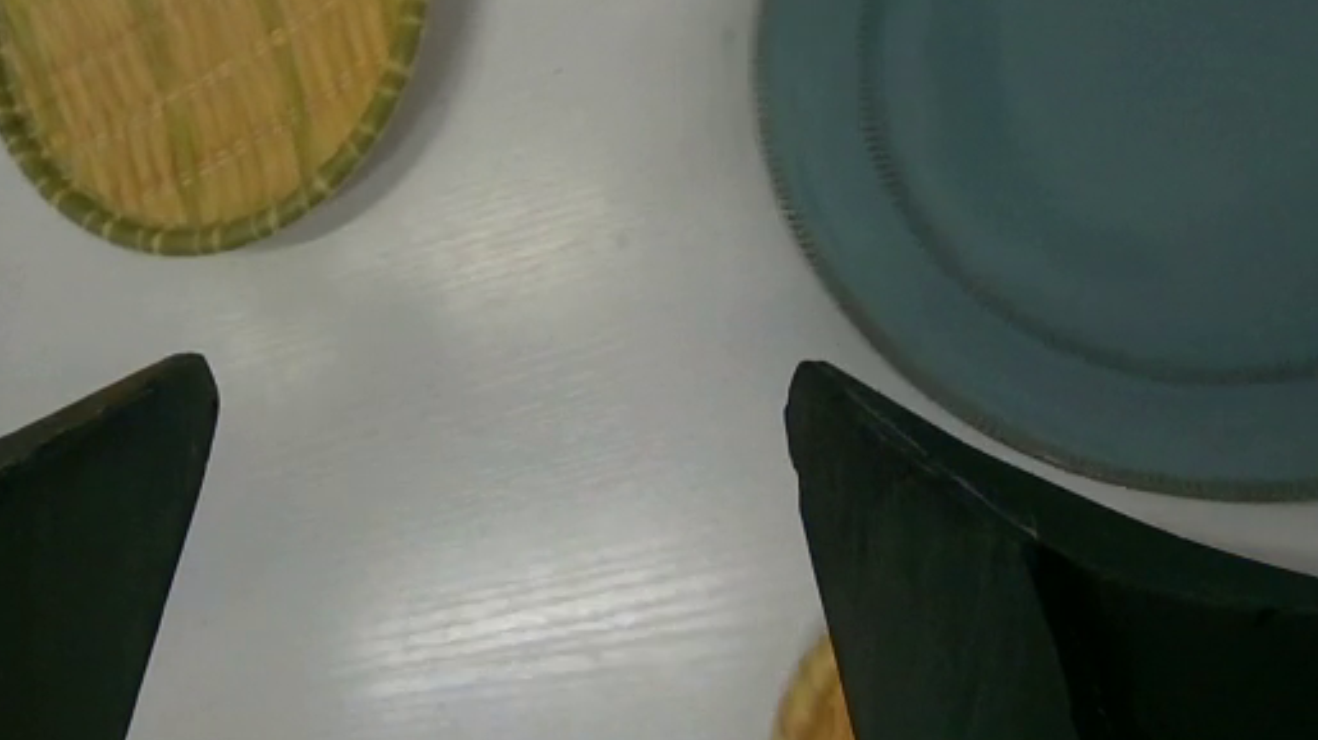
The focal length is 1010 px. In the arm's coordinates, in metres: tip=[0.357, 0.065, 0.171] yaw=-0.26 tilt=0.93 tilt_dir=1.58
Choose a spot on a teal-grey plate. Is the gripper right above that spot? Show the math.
Teal-grey plate: at (1076, 60)
Where the gripper would land: (702, 324)
Offset right in the image ≈ 0.097 m
Offset up in the image ≈ 0.069 m
Image right, in the arm's axes = (cos(yaw), sin(yaw)) = (cos(-0.26), sin(-0.26)) = (0.966, -0.257)
Image up, in the arm's axes = (-sin(yaw), cos(yaw)) = (0.257, 0.966)
Move = offset right × image right + offset up × image up = 0.097 × (0.966, -0.257) + 0.069 × (0.257, 0.966) = (0.111, 0.042) m
Target = tip + move = (0.357, 0.065) + (0.111, 0.042) = (0.468, 0.107) m
Length of the move = √(0.111² + 0.042²) = 0.119 m
Lined up (within 0.02 m)? 0.119 ≥ 0.02, so no
